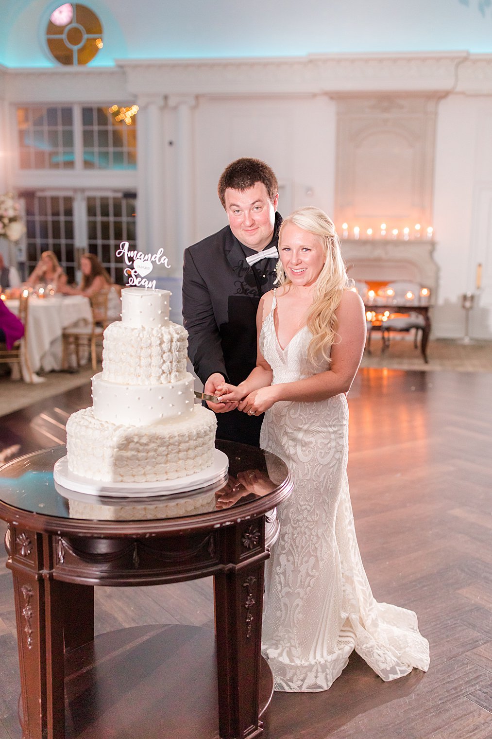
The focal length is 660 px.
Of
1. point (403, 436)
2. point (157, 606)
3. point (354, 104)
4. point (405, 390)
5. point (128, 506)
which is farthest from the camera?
point (354, 104)

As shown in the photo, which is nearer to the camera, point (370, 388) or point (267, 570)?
point (267, 570)

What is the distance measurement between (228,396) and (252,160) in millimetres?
966

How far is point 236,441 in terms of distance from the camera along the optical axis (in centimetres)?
280

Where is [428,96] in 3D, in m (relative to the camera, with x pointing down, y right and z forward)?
(-4.80, 3.21, 11.64)

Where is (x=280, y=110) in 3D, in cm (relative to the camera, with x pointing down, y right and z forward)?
(-478, 64, 1220)

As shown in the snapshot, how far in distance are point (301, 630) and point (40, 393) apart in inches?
223

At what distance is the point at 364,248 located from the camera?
39.3ft

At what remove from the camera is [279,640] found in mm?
2537

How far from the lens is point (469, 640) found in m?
2.77

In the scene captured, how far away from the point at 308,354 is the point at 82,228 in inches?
462

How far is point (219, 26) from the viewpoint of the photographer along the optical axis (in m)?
12.3

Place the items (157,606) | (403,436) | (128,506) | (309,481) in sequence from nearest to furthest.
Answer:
1. (128,506)
2. (309,481)
3. (157,606)
4. (403,436)

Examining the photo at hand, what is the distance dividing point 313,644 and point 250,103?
1144 cm

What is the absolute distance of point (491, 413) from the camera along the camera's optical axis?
686cm

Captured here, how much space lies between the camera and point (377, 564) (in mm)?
3473

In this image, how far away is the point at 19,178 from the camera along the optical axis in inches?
517

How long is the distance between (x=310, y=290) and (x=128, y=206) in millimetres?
11334

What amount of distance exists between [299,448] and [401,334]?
34.1ft

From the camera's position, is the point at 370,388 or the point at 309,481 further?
the point at 370,388

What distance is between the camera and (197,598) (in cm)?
315

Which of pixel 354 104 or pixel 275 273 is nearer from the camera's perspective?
pixel 275 273

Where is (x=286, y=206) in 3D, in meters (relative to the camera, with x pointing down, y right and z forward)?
(-3.06, 0.77, 12.46)
